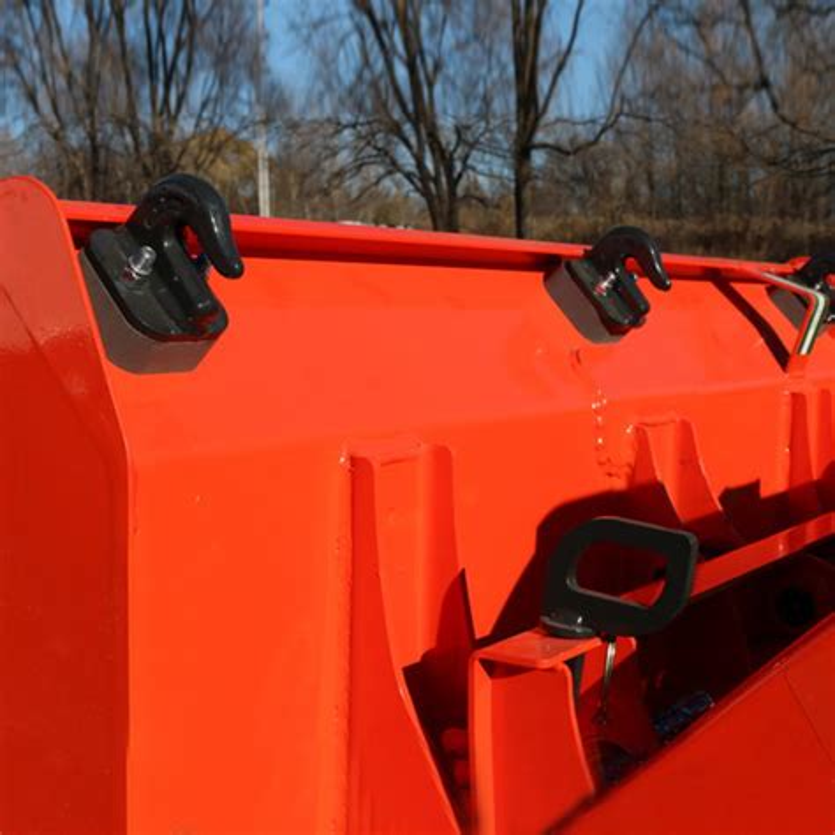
Across, is the black latch handle at column 603, row 606 bigger than 20 centimeters? (Y/N) N
What's the grasp width for the welded grab hook at column 168, row 261 in cm? Roughly is fine. Leave out the unit. 10
Which has the larger distance to the camera, the black latch handle at column 603, row 606 or the curved metal rod? curved metal rod
